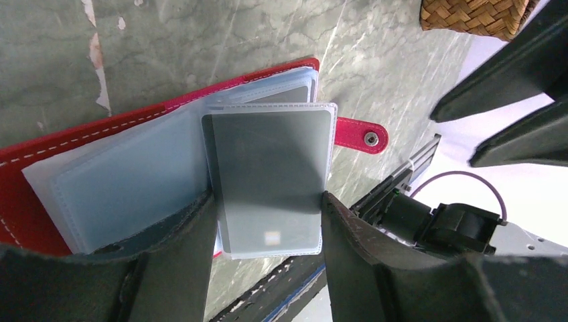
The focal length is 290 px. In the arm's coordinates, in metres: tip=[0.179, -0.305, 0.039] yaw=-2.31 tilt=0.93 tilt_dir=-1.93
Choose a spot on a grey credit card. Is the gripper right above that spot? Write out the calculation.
Grey credit card: at (268, 174)
Where the gripper would land: (271, 196)
Gap right in the picture ≈ -0.004 m
Gap up in the picture ≈ 0.018 m
Picture right, in the arm's axes = (cos(yaw), sin(yaw)) = (cos(-2.31), sin(-2.31)) = (-0.674, -0.739)
Picture up, in the arm's axes = (-sin(yaw), cos(yaw)) = (0.739, -0.674)
Move = gap right × picture right + gap up × picture up = -0.004 × (-0.674, -0.739) + 0.018 × (0.739, -0.674) = (0.016, -0.009) m
Goal = tip + move = (0.179, -0.305) + (0.016, -0.009) = (0.195, -0.314) m
Distance to move = √(0.016² + (-0.009)²) = 0.018 m
Lined up (within 0.02 m)? 0.018 < 0.02, so yes
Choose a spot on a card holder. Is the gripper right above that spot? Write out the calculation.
Card holder: at (67, 143)
Where the gripper would land: (271, 196)
Gap right in the picture ≈ -0.067 m
Gap up in the picture ≈ 0.051 m
Picture right, in the arm's axes = (cos(yaw), sin(yaw)) = (cos(-2.31), sin(-2.31)) = (-0.674, -0.739)
Picture up, in the arm's axes = (-sin(yaw), cos(yaw)) = (0.739, -0.674)
Move = gap right × picture right + gap up × picture up = -0.067 × (-0.674, -0.739) + 0.051 × (0.739, -0.674) = (0.083, 0.015) m
Goal = tip + move = (0.179, -0.305) + (0.083, 0.015) = (0.262, -0.290) m
Distance to move = √(0.083² + 0.015²) = 0.084 m
Lined up (within 0.02 m)? 0.084 ≥ 0.02, so no
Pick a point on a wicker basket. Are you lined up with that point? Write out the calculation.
Wicker basket: at (476, 16)
Where the gripper would land: (271, 196)
Gap right in the picture ≈ 0.225 m
Gap up in the picture ≈ 0.068 m
Picture right, in the arm's axes = (cos(yaw), sin(yaw)) = (cos(-2.31), sin(-2.31)) = (-0.674, -0.739)
Picture up, in the arm's axes = (-sin(yaw), cos(yaw)) = (0.739, -0.674)
Move = gap right × picture right + gap up × picture up = 0.225 × (-0.674, -0.739) + 0.068 × (0.739, -0.674) = (-0.101, -0.212) m
Goal = tip + move = (0.179, -0.305) + (-0.101, -0.212) = (0.078, -0.517) m
Distance to move = √((-0.101)² + (-0.212)²) = 0.235 m
Lined up (within 0.02 m)? 0.235 ≥ 0.02, so no
